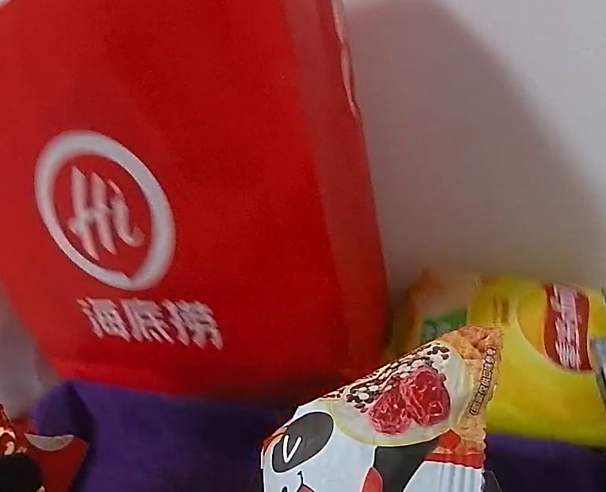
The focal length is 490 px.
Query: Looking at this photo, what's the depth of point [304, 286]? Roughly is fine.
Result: 0.21m.
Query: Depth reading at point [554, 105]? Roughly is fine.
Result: 0.25m.
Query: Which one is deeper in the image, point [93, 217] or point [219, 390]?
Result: Point [219, 390].
